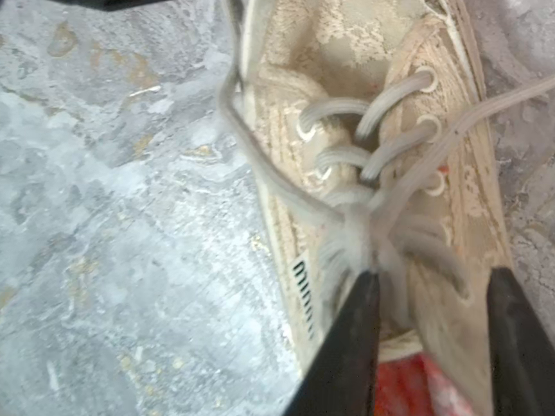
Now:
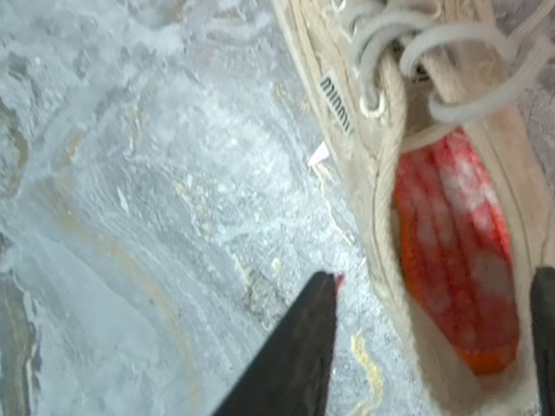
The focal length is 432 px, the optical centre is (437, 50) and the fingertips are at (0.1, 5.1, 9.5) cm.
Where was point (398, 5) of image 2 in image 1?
[391, 185]
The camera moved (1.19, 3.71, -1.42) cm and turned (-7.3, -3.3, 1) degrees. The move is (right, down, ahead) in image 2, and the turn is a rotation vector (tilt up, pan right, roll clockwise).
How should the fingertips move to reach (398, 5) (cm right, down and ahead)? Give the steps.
In image 1: (391, 185)
Lens distortion: small, but non-square pixels can throw off triangulation
Estimated depth ≈ 15.5 cm
Right of the camera = (x - centre x) * depth / focal length = (398 - 437) * 15.5 / 432 = -1.4 cm
Down from the camera = (y - centre y) * depth / focal length = (5 - 50) * 15.5 / 432 = -1.6 cm
Offset = (right, down, depth) - fingertips = (-1.4, -1.6, 15.5) - (0.1, 5.1, 9.5) = (-1.5, -6.7, 6.0) cm
Is that point where the fingertips would close? no
